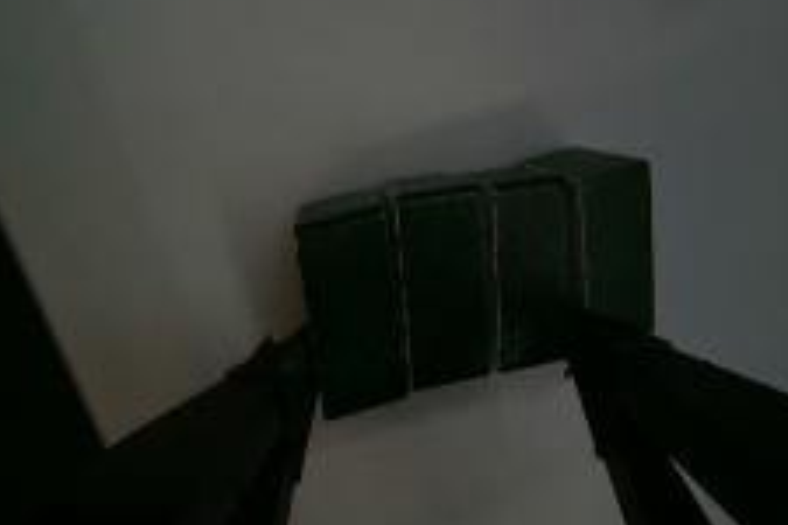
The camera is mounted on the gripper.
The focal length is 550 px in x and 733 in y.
<question>How wide does the hand have to open to take the sushi roll in mm?</question>
<answer>22 millimetres</answer>
<question>which one is more distant the white board or the sushi roll</question>
<answer>the white board</answer>
<question>Could you tell me how far apart the sushi roll at x=485, y=281 and the white board at x=281, y=43 really are in mm?</question>
<answer>83 millimetres</answer>
